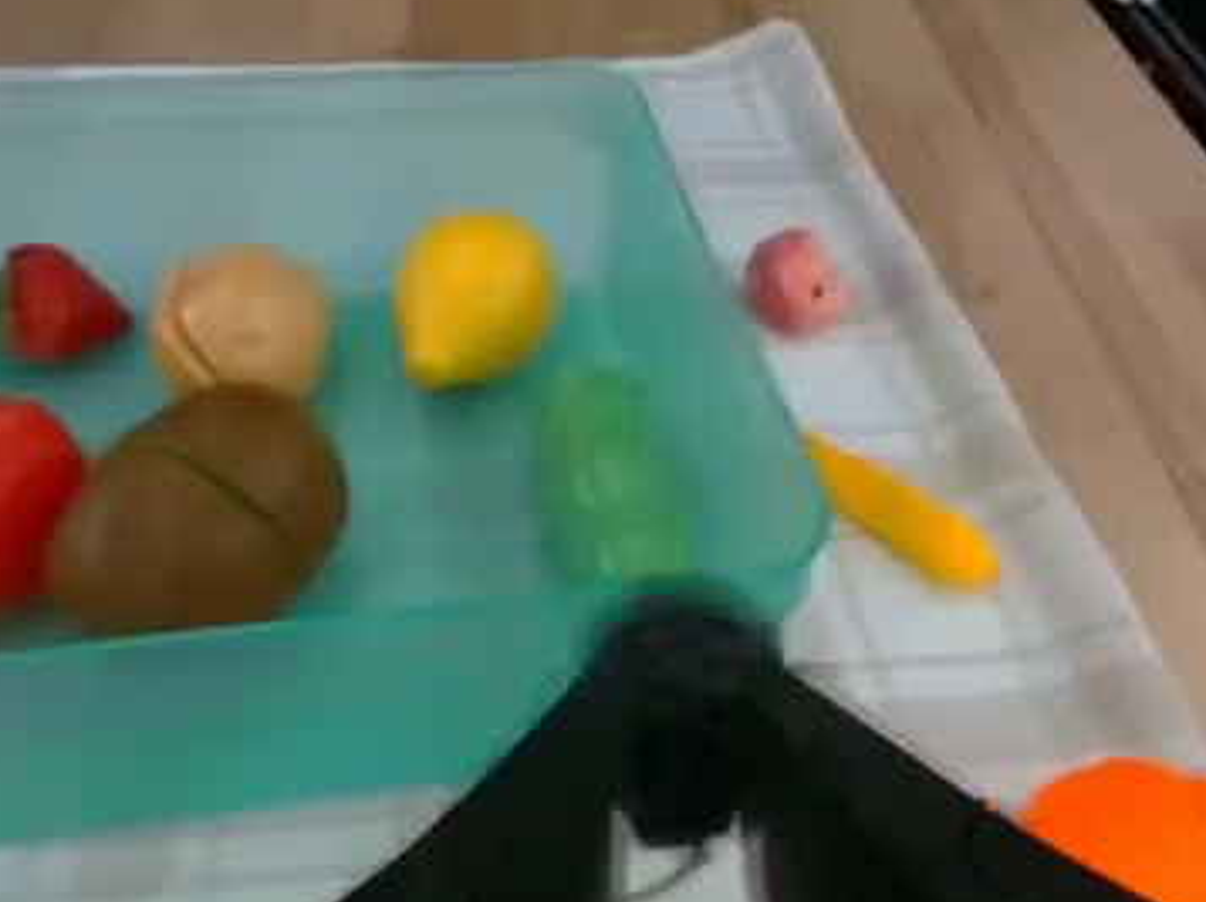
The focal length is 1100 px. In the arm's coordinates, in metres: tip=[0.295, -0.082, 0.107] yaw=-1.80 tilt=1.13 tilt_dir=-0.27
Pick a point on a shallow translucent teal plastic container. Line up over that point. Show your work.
Shallow translucent teal plastic container: pixel (52, 734)
Spot straight below the gripper: (678, 729)
Error right in the picture ≈ -0.094 m
Error up in the picture ≈ 0.044 m
Picture right, in the arm's axes = (cos(yaw), sin(yaw)) = (cos(-1.80), sin(-1.80)) = (-0.227, -0.974)
Picture up, in the arm's axes = (-sin(yaw), cos(yaw)) = (0.974, -0.227)
Move = error right · picture right + error up · picture up = -0.094 · (-0.227, -0.974) + 0.044 · (0.974, -0.227) = (0.064, 0.082) m
Target = tip + move = (0.295, -0.082) + (0.064, 0.082) = (0.359, 0.000) m
Length of the move = √(0.064² + 0.082²) = 0.104 m
Lined up to begin with (within 0.02 m)? 0.104 ≥ 0.02, so no
